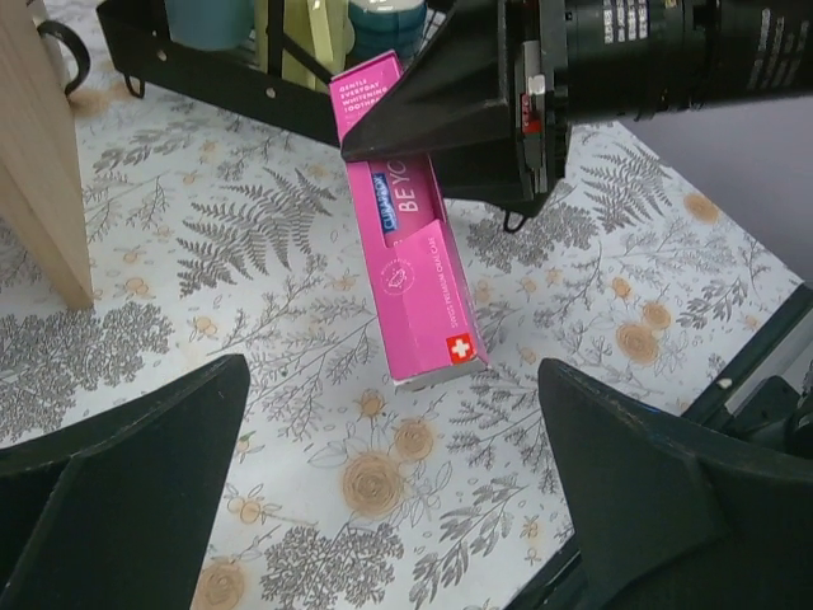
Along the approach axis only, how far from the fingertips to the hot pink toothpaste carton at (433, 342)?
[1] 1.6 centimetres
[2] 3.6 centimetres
2
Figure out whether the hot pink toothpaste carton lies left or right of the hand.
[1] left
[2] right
2
